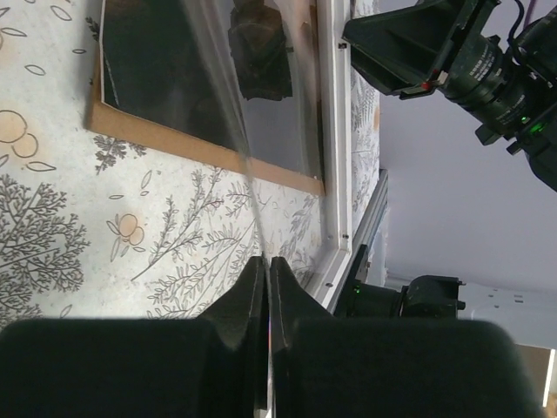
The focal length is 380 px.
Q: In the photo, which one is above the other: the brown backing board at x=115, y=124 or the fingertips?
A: the brown backing board at x=115, y=124
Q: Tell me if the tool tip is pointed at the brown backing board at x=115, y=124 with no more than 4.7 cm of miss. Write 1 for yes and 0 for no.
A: 0
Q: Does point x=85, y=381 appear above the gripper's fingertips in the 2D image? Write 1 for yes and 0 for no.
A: 0
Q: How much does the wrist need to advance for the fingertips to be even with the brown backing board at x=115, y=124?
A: about 3.7 cm
